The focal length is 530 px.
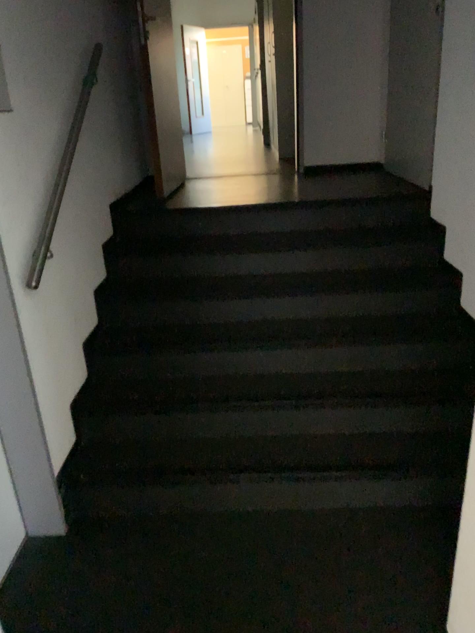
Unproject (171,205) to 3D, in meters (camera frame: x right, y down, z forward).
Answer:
(-0.43, -0.68, 3.47)

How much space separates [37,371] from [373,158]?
317 cm

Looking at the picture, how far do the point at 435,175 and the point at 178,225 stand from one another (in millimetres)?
1447

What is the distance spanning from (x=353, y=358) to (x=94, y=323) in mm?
1317

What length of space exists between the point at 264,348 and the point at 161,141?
1921 millimetres

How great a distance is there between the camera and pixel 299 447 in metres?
2.24

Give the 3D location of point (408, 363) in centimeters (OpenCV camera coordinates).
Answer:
(81, 25, 250)

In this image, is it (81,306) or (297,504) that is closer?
(297,504)

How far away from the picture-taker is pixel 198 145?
14.1 feet

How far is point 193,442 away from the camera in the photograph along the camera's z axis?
231 cm

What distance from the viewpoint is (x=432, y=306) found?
2.66m

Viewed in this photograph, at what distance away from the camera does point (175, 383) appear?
8.14ft

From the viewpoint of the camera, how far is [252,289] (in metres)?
2.81

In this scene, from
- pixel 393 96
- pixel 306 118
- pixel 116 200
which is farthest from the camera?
pixel 306 118

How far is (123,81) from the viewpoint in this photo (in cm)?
359

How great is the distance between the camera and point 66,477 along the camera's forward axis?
2148 millimetres

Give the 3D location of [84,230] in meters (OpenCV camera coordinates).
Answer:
(-0.75, -0.39, 2.62)

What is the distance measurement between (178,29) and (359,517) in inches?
135

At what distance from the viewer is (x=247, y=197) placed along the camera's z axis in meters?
3.41

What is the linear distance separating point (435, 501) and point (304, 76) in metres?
3.11

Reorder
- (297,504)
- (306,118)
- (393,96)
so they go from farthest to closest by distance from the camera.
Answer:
(306,118), (393,96), (297,504)

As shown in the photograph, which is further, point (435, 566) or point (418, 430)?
point (418, 430)

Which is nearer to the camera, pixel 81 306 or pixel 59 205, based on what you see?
pixel 59 205
